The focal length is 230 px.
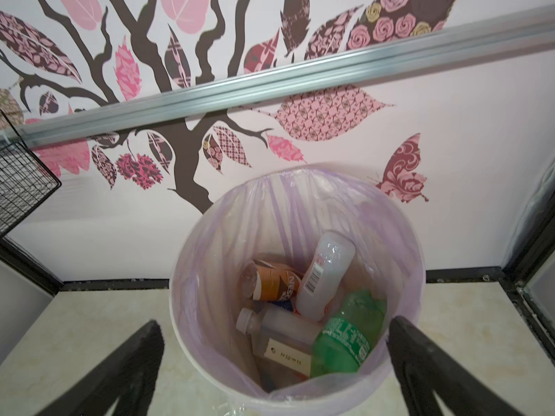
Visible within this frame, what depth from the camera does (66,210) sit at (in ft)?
1.746

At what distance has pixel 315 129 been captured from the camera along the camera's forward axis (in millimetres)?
370

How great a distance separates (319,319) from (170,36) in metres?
0.437

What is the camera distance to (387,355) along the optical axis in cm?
16.3

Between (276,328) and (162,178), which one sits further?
(162,178)

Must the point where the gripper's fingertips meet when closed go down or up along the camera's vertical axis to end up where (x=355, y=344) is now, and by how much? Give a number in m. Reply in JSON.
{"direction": "down", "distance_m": 0.100}

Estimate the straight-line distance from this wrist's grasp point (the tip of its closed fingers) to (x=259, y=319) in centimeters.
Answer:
29.2

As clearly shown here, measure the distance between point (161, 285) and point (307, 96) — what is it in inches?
22.89

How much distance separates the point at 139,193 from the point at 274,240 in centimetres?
30.3

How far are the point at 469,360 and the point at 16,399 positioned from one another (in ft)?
2.863

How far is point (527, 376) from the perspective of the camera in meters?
0.373

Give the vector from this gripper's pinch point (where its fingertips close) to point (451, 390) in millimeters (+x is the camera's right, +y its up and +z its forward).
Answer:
(49, 1, -31)

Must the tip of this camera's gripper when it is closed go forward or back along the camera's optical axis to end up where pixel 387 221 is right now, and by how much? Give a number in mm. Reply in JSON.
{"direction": "forward", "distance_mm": 170}

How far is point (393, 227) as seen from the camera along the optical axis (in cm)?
25.7

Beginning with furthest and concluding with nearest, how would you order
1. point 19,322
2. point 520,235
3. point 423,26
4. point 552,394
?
point 19,322
point 520,235
point 552,394
point 423,26

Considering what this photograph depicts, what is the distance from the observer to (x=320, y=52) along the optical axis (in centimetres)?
29.5

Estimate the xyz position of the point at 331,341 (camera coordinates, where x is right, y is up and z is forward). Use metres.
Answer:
(0.064, -0.147, 0.282)

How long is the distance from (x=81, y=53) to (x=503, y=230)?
2.525 ft

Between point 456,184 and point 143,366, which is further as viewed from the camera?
point 456,184

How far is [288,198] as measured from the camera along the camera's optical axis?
373 mm

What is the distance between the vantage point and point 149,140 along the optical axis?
40.2 centimetres

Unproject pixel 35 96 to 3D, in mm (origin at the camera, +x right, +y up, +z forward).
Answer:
(-384, 167, 358)

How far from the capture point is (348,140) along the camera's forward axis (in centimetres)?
37.9

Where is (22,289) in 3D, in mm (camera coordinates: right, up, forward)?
(-711, -212, 649)

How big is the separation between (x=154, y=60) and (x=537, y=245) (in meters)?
0.702

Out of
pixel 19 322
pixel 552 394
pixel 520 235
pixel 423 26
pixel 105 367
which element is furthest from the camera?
pixel 19 322

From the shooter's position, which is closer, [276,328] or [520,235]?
[276,328]
